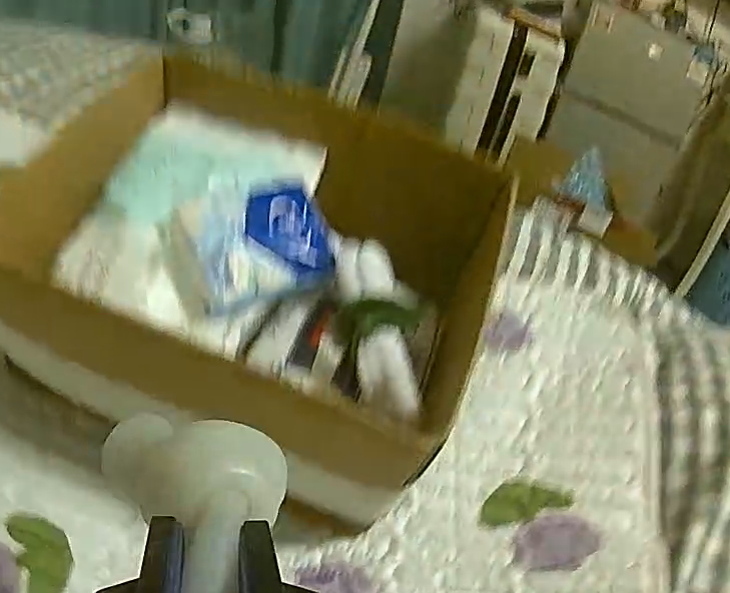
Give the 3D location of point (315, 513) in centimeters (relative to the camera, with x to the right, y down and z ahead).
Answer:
(-2.1, 10.3, 28.4)

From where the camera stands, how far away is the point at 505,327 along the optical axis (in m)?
0.399

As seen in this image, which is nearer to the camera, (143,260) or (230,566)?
(230,566)

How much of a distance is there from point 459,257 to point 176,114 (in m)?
0.191

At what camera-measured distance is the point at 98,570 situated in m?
0.237

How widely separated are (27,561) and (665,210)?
7.175 feet

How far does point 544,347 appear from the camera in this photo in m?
0.384

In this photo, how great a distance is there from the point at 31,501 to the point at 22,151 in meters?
0.276

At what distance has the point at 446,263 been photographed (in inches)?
15.09

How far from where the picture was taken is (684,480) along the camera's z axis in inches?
11.66

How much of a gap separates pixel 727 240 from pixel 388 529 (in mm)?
1878

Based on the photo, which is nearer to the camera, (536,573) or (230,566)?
(230,566)

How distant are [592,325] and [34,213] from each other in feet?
1.130

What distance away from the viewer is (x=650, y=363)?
0.366 m

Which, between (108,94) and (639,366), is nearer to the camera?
(108,94)

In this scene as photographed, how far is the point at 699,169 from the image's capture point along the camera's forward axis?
1.861 metres

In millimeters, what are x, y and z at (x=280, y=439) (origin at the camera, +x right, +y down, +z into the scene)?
(-32, 55, 235)

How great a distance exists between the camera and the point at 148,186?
0.966 feet

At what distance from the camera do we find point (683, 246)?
1.943 m

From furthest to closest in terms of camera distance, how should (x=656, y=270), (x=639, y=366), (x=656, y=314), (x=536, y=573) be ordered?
(x=656, y=270)
(x=656, y=314)
(x=639, y=366)
(x=536, y=573)

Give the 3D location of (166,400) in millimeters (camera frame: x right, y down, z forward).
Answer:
(-80, 42, 240)

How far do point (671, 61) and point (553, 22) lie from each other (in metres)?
0.352

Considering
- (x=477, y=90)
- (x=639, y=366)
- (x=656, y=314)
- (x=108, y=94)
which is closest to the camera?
(x=108, y=94)
